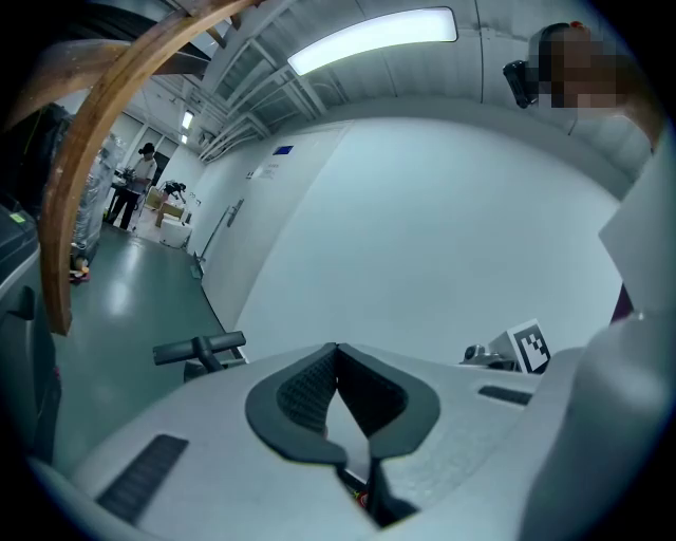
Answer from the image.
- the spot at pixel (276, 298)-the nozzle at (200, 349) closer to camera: the nozzle at (200, 349)
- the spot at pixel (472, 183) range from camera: 596 millimeters
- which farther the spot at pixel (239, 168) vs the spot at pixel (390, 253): the spot at pixel (239, 168)
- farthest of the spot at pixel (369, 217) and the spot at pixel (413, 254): the spot at pixel (369, 217)
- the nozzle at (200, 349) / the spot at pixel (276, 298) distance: 653 millimeters
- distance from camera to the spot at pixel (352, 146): 1011 millimeters
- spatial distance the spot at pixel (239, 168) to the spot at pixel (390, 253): 2765 millimeters
